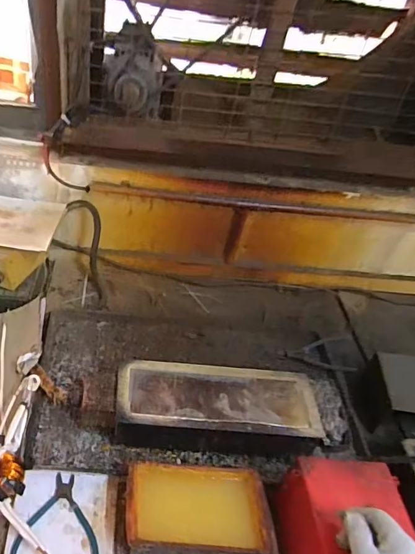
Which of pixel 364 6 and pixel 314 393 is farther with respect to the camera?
pixel 364 6

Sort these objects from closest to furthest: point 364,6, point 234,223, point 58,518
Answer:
point 58,518
point 234,223
point 364,6

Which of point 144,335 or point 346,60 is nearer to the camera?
point 144,335

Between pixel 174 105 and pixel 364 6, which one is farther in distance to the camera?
pixel 364 6

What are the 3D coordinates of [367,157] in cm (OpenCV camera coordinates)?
(33.1, -23.4, 114.9)

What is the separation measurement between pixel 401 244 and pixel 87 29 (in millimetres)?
872

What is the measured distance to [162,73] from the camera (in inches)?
43.28

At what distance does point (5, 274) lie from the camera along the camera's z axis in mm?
880

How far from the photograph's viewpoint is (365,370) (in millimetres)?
991

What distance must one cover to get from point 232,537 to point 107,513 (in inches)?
7.47

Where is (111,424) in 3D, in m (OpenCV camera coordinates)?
(-0.163, 0.253, 0.699)

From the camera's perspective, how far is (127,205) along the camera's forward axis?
1102 mm

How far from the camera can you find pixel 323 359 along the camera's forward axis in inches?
38.91

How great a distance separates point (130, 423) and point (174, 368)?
14.3cm

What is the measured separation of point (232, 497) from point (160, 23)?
988mm

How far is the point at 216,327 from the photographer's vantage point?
1.03 metres

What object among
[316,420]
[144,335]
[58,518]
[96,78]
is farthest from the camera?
[96,78]

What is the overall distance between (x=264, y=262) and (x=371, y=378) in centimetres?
40.4

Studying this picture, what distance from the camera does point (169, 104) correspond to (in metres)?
1.11

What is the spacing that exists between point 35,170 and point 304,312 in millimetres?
742

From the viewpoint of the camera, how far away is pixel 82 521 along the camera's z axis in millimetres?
578

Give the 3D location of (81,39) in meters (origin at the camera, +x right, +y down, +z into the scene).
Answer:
(-0.250, -0.425, 0.916)

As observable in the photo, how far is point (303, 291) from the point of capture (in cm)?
125.9
